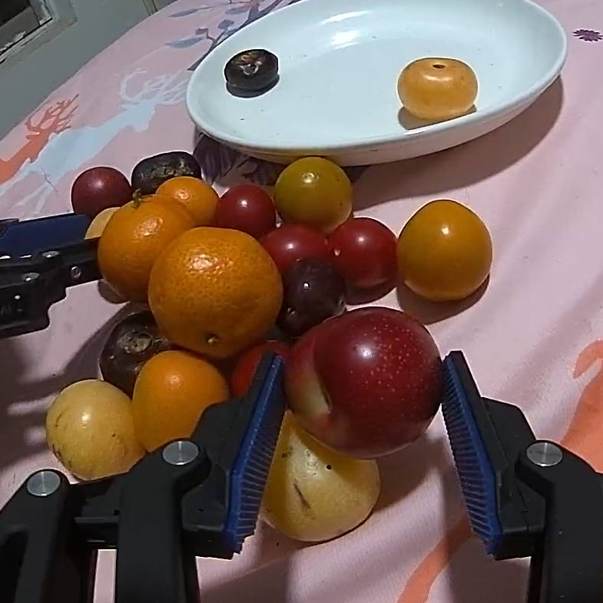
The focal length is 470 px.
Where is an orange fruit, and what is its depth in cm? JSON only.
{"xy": [214, 288], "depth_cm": 14.2}
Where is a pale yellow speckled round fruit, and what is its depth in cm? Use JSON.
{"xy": [91, 430], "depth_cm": 13.4}
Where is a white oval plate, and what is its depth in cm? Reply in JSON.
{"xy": [342, 48], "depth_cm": 35.7}
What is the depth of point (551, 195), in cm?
21.6
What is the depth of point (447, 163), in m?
0.246
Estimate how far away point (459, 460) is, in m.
0.090
